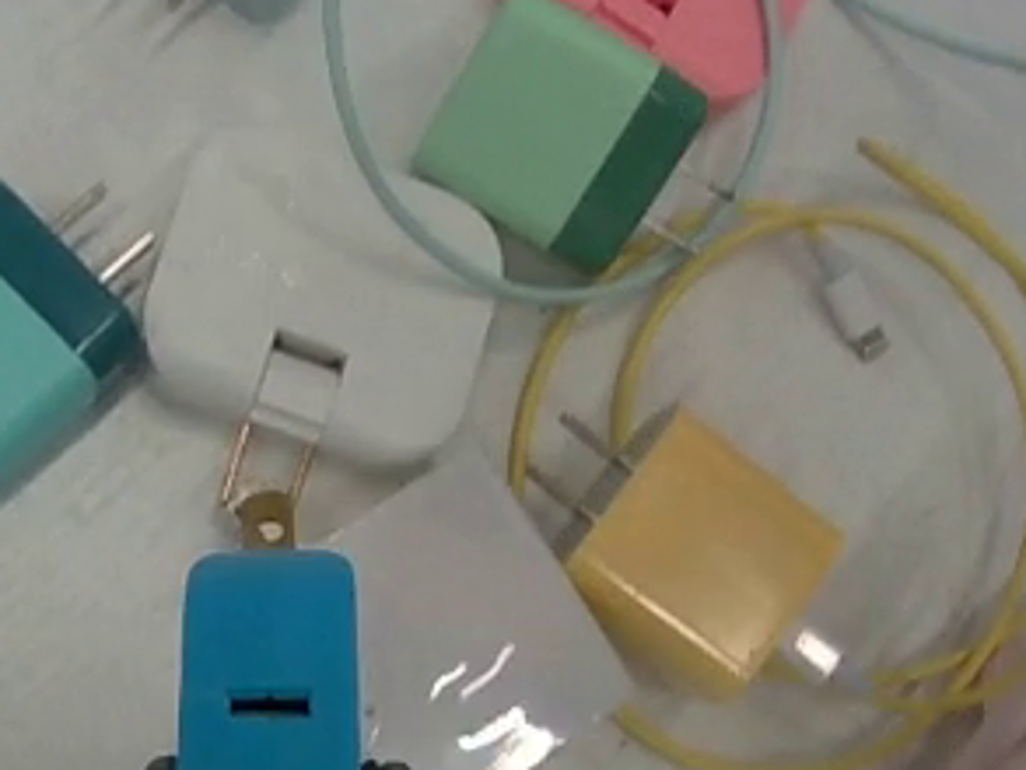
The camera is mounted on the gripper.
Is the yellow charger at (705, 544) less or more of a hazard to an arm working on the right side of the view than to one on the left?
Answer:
more
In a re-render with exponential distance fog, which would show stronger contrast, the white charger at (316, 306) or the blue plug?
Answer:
the blue plug
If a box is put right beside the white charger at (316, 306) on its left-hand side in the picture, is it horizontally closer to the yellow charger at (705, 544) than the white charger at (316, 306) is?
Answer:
no
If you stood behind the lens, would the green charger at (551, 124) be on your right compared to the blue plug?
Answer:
yes
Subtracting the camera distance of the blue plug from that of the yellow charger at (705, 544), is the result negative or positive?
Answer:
positive
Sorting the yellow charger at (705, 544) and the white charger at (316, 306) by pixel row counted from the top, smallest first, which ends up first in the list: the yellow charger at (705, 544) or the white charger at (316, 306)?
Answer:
the white charger
